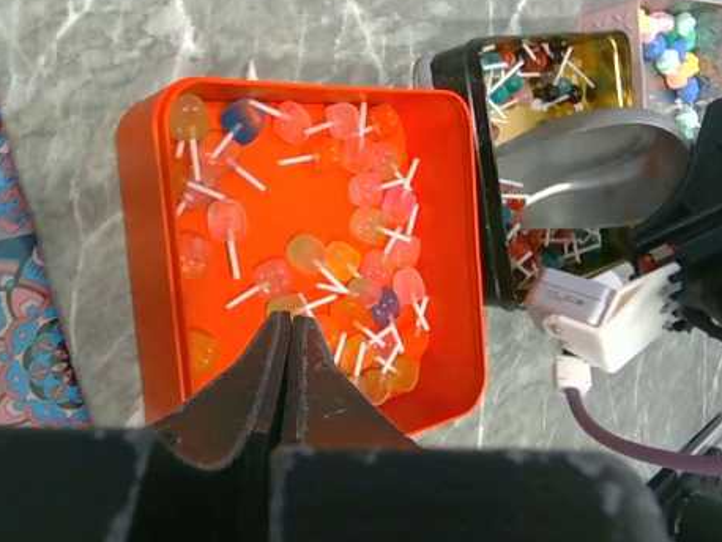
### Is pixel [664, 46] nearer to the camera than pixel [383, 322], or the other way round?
Pixel [383, 322].

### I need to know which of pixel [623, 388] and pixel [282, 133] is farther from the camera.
Pixel [623, 388].

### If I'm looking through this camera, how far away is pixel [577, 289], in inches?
12.8 in.

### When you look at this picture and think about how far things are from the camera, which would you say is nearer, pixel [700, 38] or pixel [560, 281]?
Pixel [560, 281].

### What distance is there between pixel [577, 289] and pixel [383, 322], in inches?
4.5 in.

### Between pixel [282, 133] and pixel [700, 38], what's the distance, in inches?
18.8 in.

